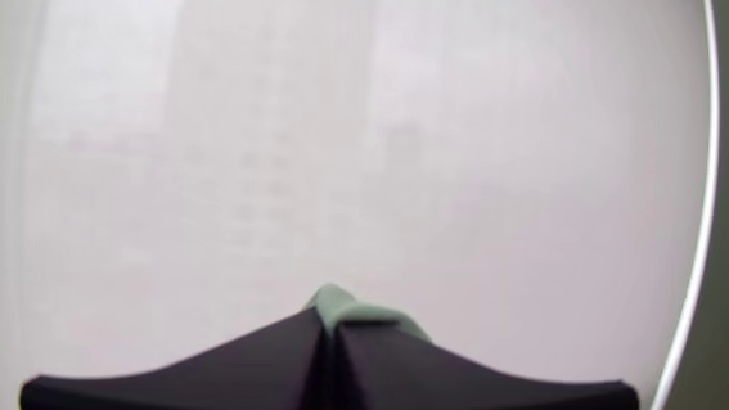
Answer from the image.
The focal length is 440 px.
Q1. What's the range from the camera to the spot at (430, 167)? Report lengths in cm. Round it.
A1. around 51 cm

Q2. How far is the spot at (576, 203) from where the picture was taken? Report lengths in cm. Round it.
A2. around 62 cm

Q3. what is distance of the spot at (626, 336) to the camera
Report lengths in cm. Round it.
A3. around 74 cm

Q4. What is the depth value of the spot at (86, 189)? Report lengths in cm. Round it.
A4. around 37 cm

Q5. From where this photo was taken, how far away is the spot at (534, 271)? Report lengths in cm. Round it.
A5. around 60 cm

